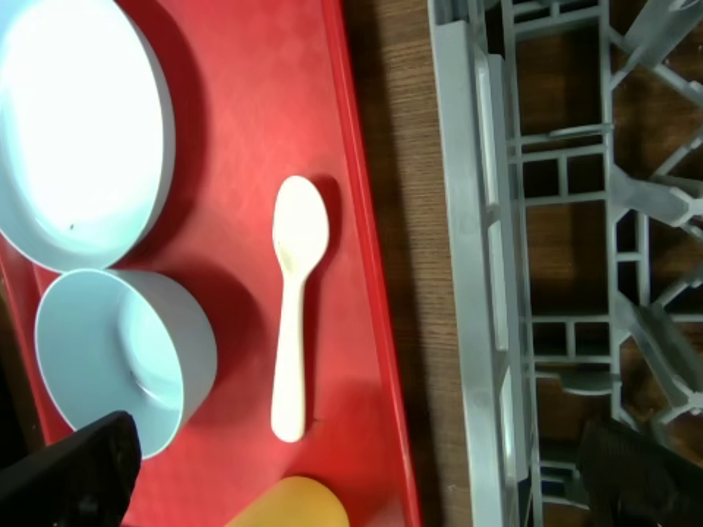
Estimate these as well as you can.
Input: Which is further off, the surface at [624, 245] or the surface at [12, 378]?
(A) the surface at [624, 245] (B) the surface at [12, 378]
Output: B
Input: From this vantage point, how far off is the surface at [305, 49]?
(A) 244 mm (B) 133 mm
Output: A
Input: Checking: how far is the surface at [192, 227] from my camera right now?
(A) 596 mm (B) 294 mm
Output: B
Input: Need depth of the surface at [527, 420] from the camera.
(A) 208 mm (B) 95 mm
Output: A
Input: Compute the depth of the surface at [399, 63] in camera coordinates.
(A) 229 mm (B) 156 mm (C) 107 mm (D) 73 mm
Output: A
Input: For this image, is the surface at [573, 191] less than 130 mm away from the camera?
(A) No (B) Yes
Output: A
